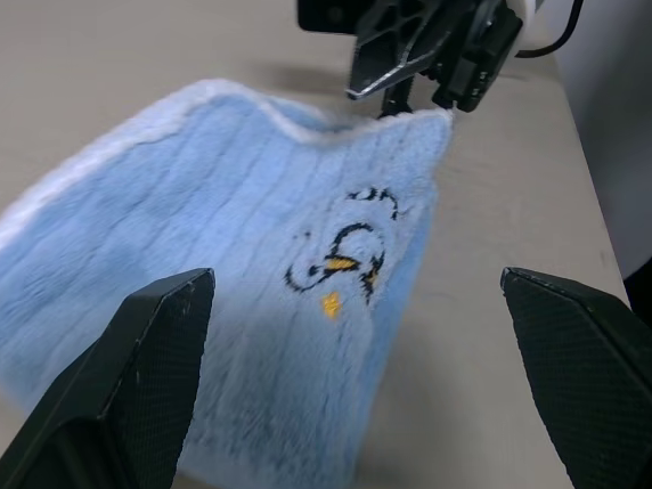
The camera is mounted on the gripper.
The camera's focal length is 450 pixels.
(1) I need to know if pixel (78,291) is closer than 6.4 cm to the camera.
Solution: no
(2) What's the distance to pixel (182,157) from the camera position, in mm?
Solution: 167 mm
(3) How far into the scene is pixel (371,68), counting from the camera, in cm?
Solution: 15.8 cm
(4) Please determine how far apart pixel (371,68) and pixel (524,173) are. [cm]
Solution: 12.1 cm
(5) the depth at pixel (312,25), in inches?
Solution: 8.7 in
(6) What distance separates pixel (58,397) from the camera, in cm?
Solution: 5.9 cm
